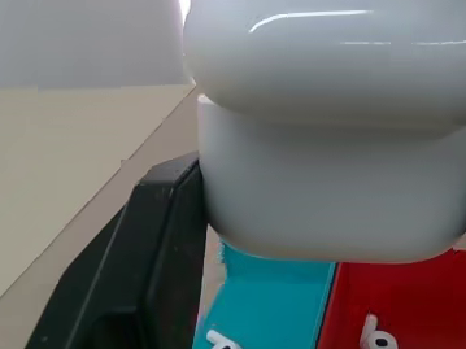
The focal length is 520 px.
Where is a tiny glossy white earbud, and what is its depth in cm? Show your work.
Position in the image: (378, 345)
Opposite edges: (361, 338), (395, 338)
Apparent span = 395 - 361 = 34 px
True span: about 1.6 cm
Distance = focal length * true span / apparent span = 520 * 1.6 / 34 = 24.5 cm
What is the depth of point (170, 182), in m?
0.082
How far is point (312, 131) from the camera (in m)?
0.082
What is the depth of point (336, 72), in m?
0.069
